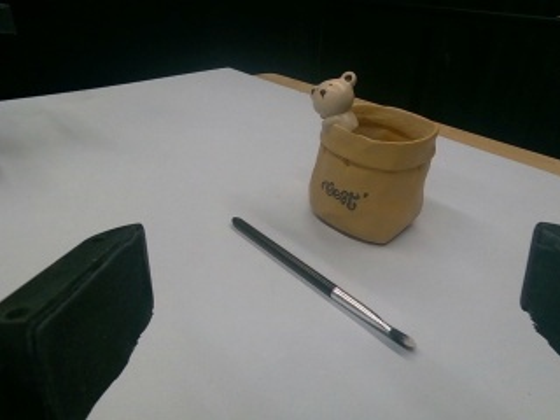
Distance of the surface at (497, 392) from the lens in centimeters?
17.3 centimeters
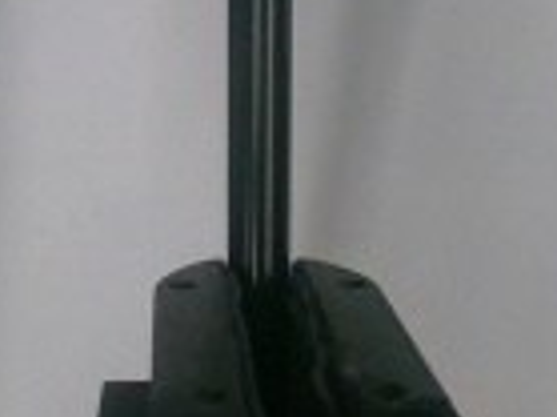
Distance of the surface at (518, 354) from the lens in centimeters?
23.1 centimeters
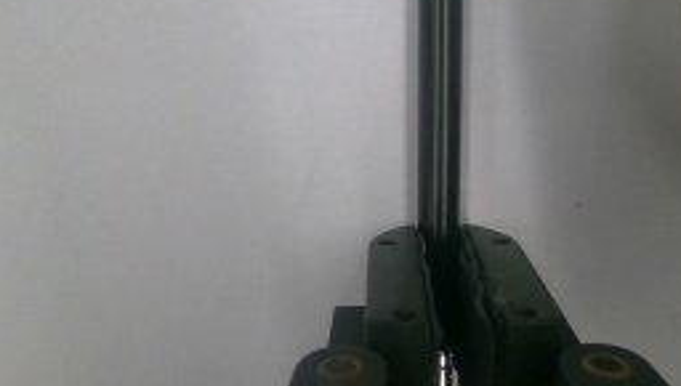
Distance of the surface at (522, 259) from the lens in centimeters?
8.0 centimeters
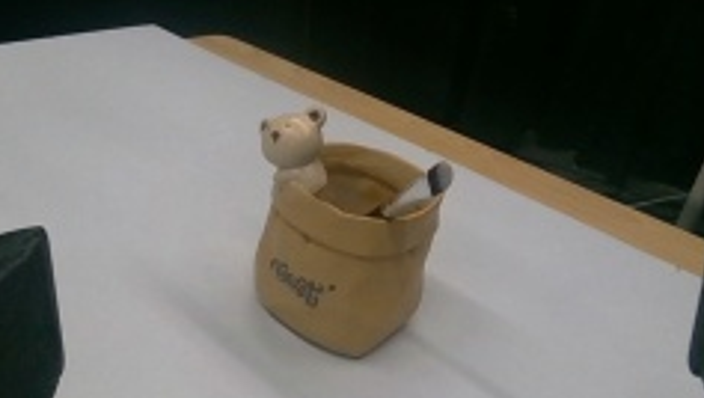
Distance of the surface at (565, 354) from the lens in centimeters?
33.6 centimeters
